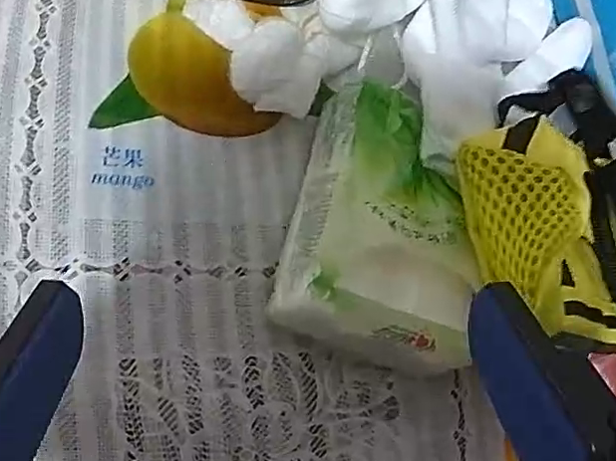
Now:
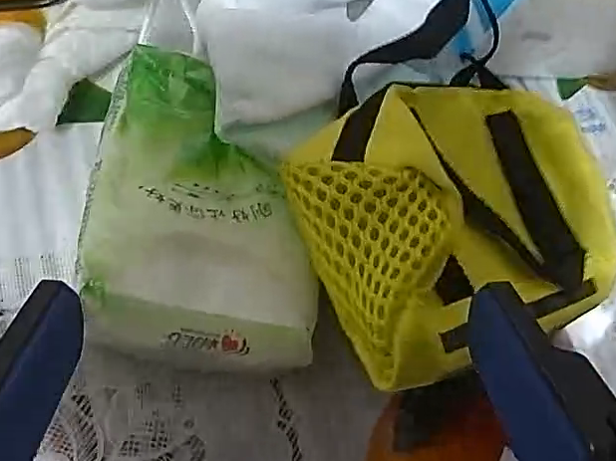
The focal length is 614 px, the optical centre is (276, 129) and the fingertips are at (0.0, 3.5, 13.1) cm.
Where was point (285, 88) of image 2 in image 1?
[470, 131]
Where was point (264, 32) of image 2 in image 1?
[466, 84]
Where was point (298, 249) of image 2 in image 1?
[470, 270]
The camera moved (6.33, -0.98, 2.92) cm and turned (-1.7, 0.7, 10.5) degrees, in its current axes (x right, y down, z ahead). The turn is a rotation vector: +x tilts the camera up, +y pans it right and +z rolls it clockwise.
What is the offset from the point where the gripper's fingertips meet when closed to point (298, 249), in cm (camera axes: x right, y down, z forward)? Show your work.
Same point in image 1: (470, 270)
Lens distortion: too large to triangulate
Depth: about 13.8 cm
Right of the camera = (x - centre x) * depth / focal length = (298 - 276) * 13.8 / 614 = 0.5 cm
Down from the camera = (y - centre y) * depth / focal length = (249 - 129) * 13.8 / 614 = 2.7 cm
Offset = (right, down, depth) - fingertips = (0.5, 2.7, 13.8) - (0.0, 3.5, 13.1) = (0.5, -0.8, 0.7) cm
Would the fingertips close on that exact spot? maybe
